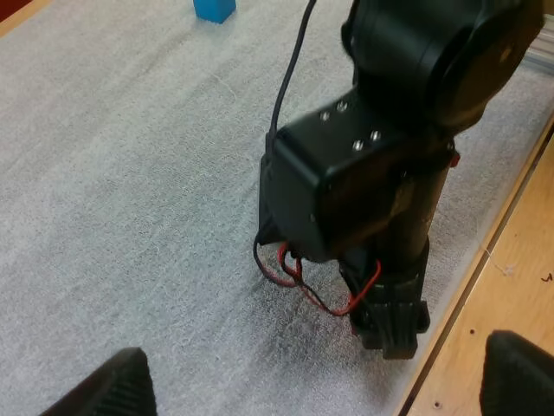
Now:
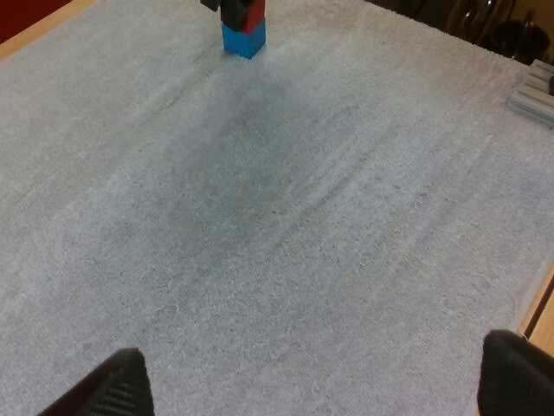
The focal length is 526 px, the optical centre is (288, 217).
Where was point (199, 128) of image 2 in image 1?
[174, 90]
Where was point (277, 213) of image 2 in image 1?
[250, 160]
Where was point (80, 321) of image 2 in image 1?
[69, 268]
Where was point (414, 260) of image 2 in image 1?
hidden
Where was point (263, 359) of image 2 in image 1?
[240, 288]
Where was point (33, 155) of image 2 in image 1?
[20, 127]
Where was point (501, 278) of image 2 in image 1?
[464, 201]
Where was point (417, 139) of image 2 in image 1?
hidden
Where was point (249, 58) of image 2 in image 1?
[220, 23]
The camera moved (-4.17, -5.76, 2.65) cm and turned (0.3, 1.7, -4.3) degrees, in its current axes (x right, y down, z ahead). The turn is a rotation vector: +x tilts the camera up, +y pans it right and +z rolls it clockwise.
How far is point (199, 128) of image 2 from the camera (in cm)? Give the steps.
In image 1: (174, 90)
Lens distortion: small
With the camera's turn undone = (174, 90) rotated by (-0.3, -1.7, 4.3) degrees = (168, 83)
Disparity in y = 83 − 128 = -45 px
Pixels from centre = 83 − 217 = -134 px
Depth = (focal length × move down − pixels from centre × move ahead) ÷ disparity = (526 × (-5.76) − (-134) × 2.65) ÷ (-45) = (-3029.76 − (-355.1)) ÷ (-45) = -2674.66 ÷ (-45) = 59.4 cm
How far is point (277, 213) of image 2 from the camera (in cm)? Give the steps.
In image 1: (250, 160)
Lens distortion: small
With the camera's turn undone = (250, 160) rotated by (-0.3, -1.7, 4.3) degrees = (239, 159)
Disparity in y = 159 − 213 = -54 px
Pixels from centre = 159 − 217 = -58 px
Depth = (focal length × move down − pixels from centre × move ahead) ÷ disparity = (526 × (-5.76) − (-58) × 2.65) ÷ (-54) = (-3029.76 − (-153.7)) ÷ (-54) = -2876.06 ÷ (-54) = 53.3 cm
